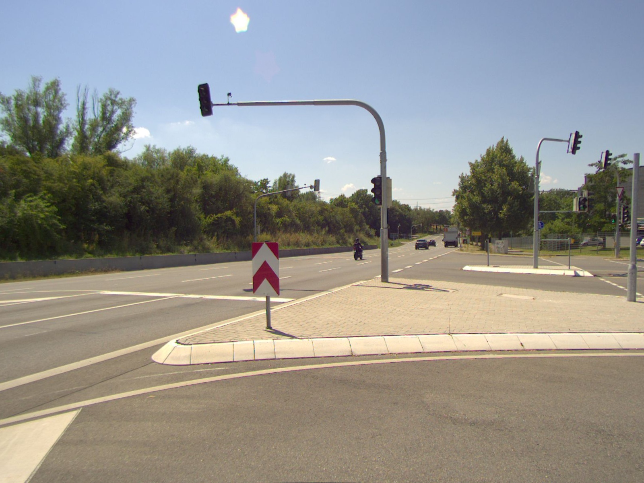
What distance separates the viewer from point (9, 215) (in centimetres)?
1996

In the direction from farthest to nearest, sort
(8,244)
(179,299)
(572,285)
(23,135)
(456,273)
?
(23,135), (8,244), (456,273), (572,285), (179,299)

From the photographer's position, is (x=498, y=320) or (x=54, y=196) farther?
(x=54, y=196)

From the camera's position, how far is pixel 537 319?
6.65 m

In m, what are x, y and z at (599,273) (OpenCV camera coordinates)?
(10.57, 1.19, 15.09)

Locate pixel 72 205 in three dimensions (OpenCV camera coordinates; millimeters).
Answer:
(-16083, -2204, 25572)

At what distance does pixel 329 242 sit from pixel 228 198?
813 inches

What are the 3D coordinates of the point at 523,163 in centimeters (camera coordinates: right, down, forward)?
(2047, -762, 4039)

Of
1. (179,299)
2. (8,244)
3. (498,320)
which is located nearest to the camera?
(498,320)

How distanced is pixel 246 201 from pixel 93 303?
30455 mm

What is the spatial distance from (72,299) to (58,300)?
15.3 inches

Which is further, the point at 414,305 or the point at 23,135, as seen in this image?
the point at 23,135

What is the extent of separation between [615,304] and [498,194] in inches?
1319

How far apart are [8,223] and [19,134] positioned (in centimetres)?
1527

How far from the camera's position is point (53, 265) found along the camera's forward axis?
68.0ft

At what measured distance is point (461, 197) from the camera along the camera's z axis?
42.6m

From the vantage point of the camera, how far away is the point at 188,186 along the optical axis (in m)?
33.4

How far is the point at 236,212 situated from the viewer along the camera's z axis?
40756mm

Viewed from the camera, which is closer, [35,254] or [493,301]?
[493,301]

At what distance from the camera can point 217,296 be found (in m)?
10.2

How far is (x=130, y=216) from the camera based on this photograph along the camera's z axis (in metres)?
27.9

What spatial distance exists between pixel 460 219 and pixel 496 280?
30807 mm

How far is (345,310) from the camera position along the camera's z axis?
7.13 m
